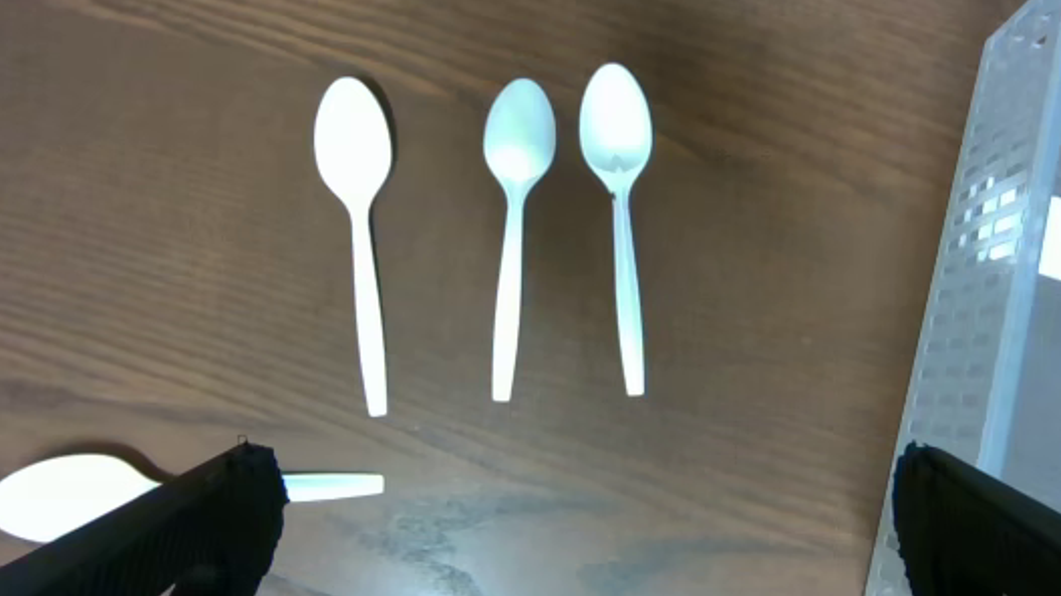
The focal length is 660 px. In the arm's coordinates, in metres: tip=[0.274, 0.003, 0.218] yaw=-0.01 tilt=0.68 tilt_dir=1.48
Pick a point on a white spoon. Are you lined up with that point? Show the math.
White spoon: at (355, 141)
Spot straight below the gripper: (546, 422)
Error right in the picture ≈ -0.100 m
Error up in the picture ≈ 0.137 m
Picture right, in the arm's axes = (cos(yaw), sin(yaw)) = (cos(-0.01), sin(-0.01)) = (1.000, -0.010)
Picture up, in the arm's axes = (-sin(yaw), cos(yaw)) = (0.010, 1.000)
Move = error right × picture right + error up × picture up = -0.100 × (1.000, -0.010) + 0.137 × (0.010, 1.000) = (-0.099, 0.138) m
Target = tip + move = (0.274, 0.003) + (-0.099, 0.138) = (0.175, 0.141) m
Distance to move = √((-0.099)² + 0.138²) = 0.170 m
Lined up (within 0.02 m)? 0.170 ≥ 0.02, so no
